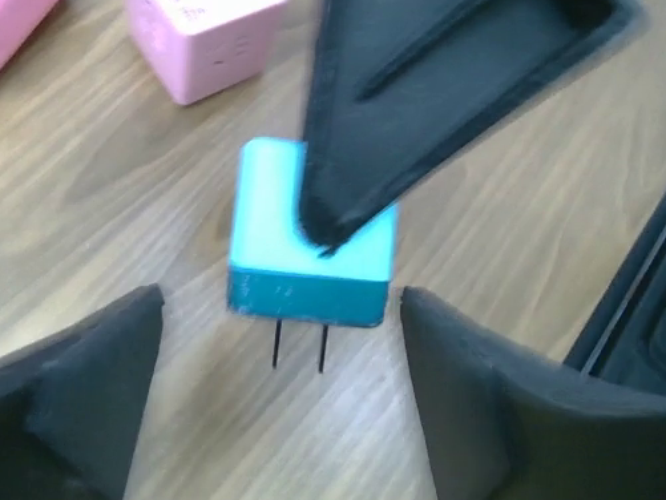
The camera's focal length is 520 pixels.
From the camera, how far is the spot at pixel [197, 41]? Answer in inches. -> 9.2 inches
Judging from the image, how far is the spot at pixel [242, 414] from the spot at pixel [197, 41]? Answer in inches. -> 6.9 inches
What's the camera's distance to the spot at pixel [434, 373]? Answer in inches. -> 4.7 inches
